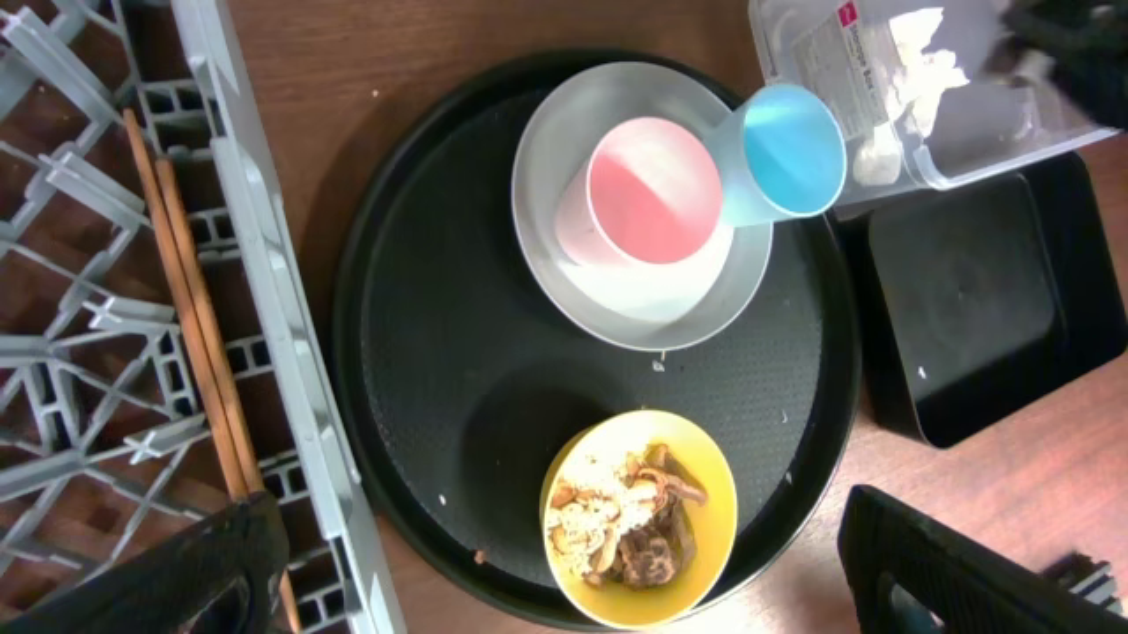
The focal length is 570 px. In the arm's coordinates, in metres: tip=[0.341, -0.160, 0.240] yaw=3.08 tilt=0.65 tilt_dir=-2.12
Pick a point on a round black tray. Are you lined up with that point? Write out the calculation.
Round black tray: at (471, 377)
Going straight down, the gripper lands at: (419, 418)
Error right in the picture: about 0.030 m
Error up in the picture: about 0.023 m
Picture right, in the arm's axes = (cos(yaw), sin(yaw)) = (cos(3.08), sin(3.08)) = (-0.998, 0.062)
Picture up, in the arm's axes = (-sin(yaw), cos(yaw)) = (-0.062, -0.998)
Move = error right * picture right + error up * picture up = 0.030 * (-0.998, 0.062) + 0.023 * (-0.062, -0.998) = (-0.031, -0.021) m
Target = tip + move = (0.341, -0.160) + (-0.031, -0.021) = (0.310, -0.181) m
Length of the move = sqrt((-0.031)^2 + (-0.021)^2) = 0.037 m
Lined up (within 0.02 m)? 0.037 >= 0.02, so no
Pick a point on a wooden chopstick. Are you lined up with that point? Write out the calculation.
Wooden chopstick: at (170, 219)
Going straight down, the gripper lands at: (419, 418)
Error right in the picture: about -0.124 m
Error up in the picture: about 0.099 m
Picture right, in the arm's axes = (cos(yaw), sin(yaw)) = (cos(3.08), sin(3.08)) = (-0.998, 0.062)
Picture up, in the arm's axes = (-sin(yaw), cos(yaw)) = (-0.062, -0.998)
Move = error right * picture right + error up * picture up = -0.124 * (-0.998, 0.062) + 0.099 * (-0.062, -0.998) = (0.118, -0.106) m
Target = tip + move = (0.341, -0.160) + (0.118, -0.106) = (0.459, -0.266) m
Length of the move = sqrt(0.118^2 + (-0.106)^2) = 0.159 m
Lined up (within 0.02 m)? 0.159 >= 0.02, so no
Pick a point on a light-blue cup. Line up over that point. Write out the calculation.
Light-blue cup: at (778, 147)
Going straight down, the gripper lands at: (419, 418)
Error right in the picture: about 0.213 m
Error up in the picture: about 0.172 m
Picture right, in the arm's axes = (cos(yaw), sin(yaw)) = (cos(3.08), sin(3.08)) = (-0.998, 0.062)
Picture up, in the arm's axes = (-sin(yaw), cos(yaw)) = (-0.062, -0.998)
Move = error right * picture right + error up * picture up = 0.213 * (-0.998, 0.062) + 0.172 * (-0.062, -0.998) = (-0.223, -0.158) m
Target = tip + move = (0.341, -0.160) + (-0.223, -0.158) = (0.118, -0.318) m
Length of the move = sqrt((-0.223)^2 + (-0.158)^2) = 0.273 m
Already lined up (within 0.02 m)? 0.273 >= 0.02, so no
